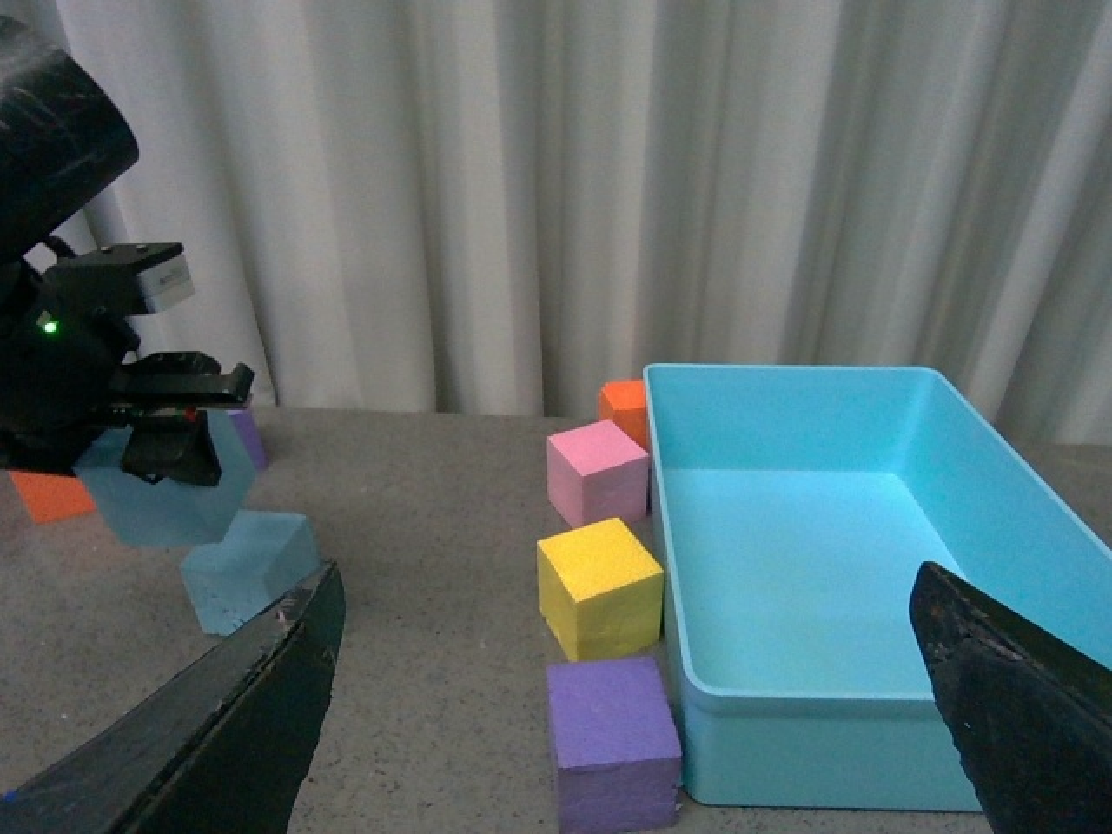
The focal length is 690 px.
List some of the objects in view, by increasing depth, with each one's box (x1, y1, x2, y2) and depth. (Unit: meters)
- purple cube: [547, 657, 681, 834]; 0.323 m
- yellow cube: [537, 518, 664, 660]; 0.405 m
- pink cube: [547, 420, 650, 528]; 0.515 m
- light blue plastic bin: [645, 365, 1112, 810]; 0.569 m
- orange cube: [598, 379, 650, 450]; 0.604 m

